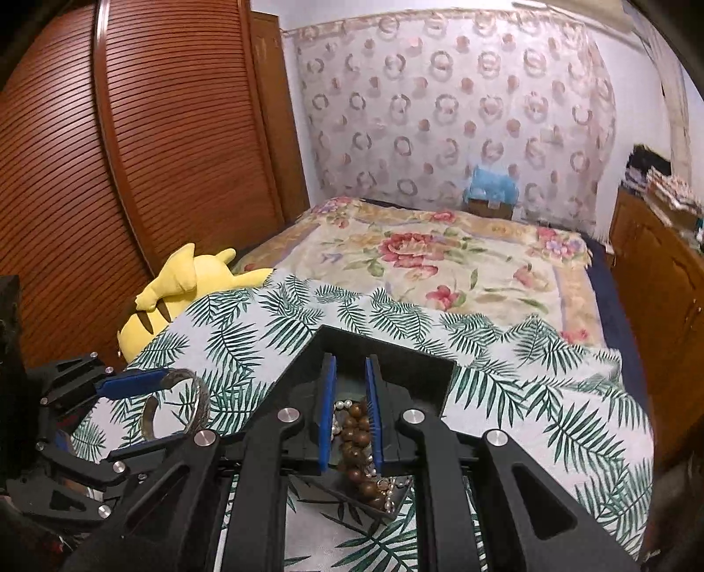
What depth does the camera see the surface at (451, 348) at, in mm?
590 mm
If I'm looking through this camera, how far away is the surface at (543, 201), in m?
1.431 m
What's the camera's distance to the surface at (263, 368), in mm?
295 mm
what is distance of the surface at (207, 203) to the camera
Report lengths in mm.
914 mm
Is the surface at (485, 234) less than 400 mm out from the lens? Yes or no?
no
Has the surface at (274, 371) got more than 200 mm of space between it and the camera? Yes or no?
yes
